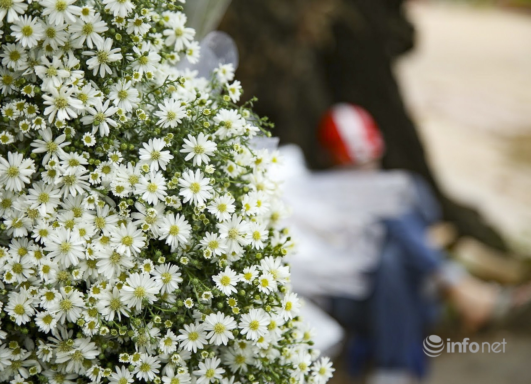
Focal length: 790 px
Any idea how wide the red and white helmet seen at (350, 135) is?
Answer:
The red and white helmet seen at (350, 135): about 0.20 m.
